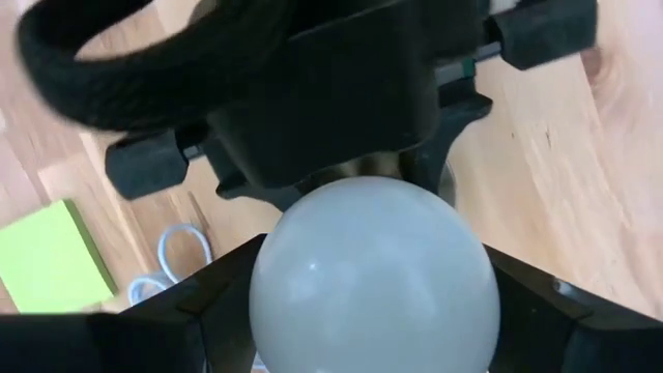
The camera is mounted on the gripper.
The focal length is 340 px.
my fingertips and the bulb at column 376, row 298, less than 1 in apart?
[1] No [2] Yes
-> [1] No
